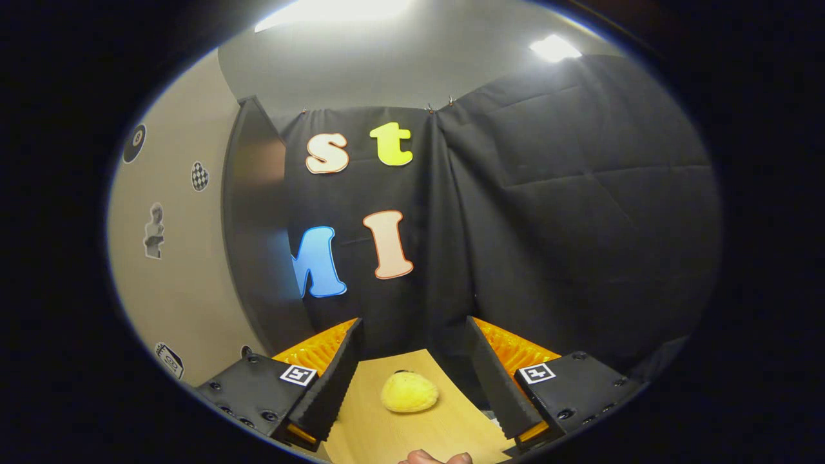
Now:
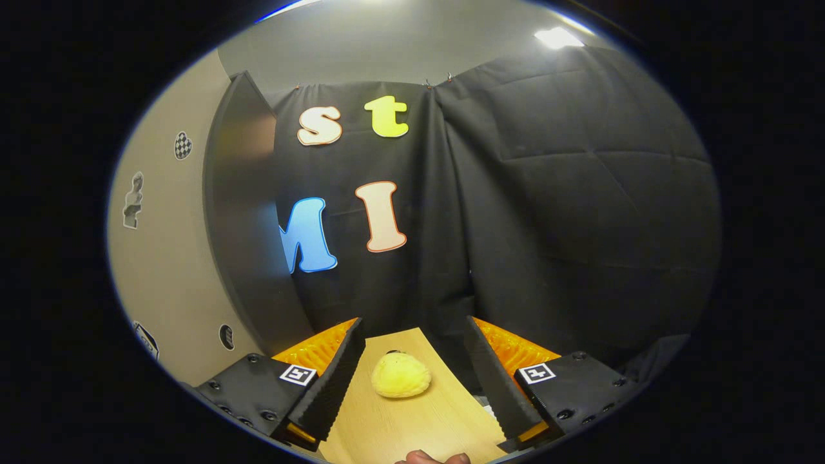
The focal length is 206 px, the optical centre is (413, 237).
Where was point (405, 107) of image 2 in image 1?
[408, 134]
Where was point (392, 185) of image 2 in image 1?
[398, 214]
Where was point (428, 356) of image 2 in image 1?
[435, 375]
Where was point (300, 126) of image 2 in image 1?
[308, 154]
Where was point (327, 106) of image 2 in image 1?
[334, 132]
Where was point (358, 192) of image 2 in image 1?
[366, 221]
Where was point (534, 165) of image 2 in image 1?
[534, 190]
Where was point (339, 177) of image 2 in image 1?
[347, 206]
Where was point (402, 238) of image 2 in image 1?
[409, 266]
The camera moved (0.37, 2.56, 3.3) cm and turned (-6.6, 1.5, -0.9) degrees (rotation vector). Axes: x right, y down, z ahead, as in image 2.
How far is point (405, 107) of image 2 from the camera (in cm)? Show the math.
Same point in image 1: (408, 134)
Lens distortion: too large to triangulate
Estimated depth ≈ 84.2 cm
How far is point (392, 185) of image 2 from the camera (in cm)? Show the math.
Same point in image 1: (398, 214)
Lens distortion: small
Without the rotation = (398, 214) rotated by (6.6, -1.5, 0.9) degrees = (393, 189)
Disparity in y = 189 − 185 = 4 px, too small to triangulate
Estimated depth ≈ 83.0 cm
